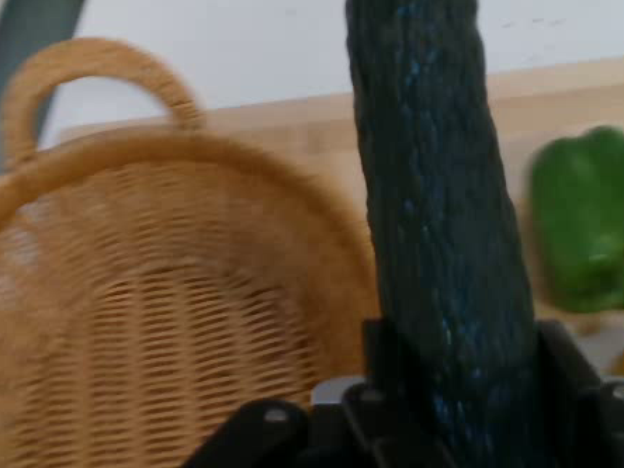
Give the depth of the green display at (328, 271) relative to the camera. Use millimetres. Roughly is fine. There isn't a green display in this view.
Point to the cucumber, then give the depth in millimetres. (426, 163), 160 mm
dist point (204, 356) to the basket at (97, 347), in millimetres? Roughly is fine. The distance from point (204, 356) to the basket at (97, 347) is 61 mm.
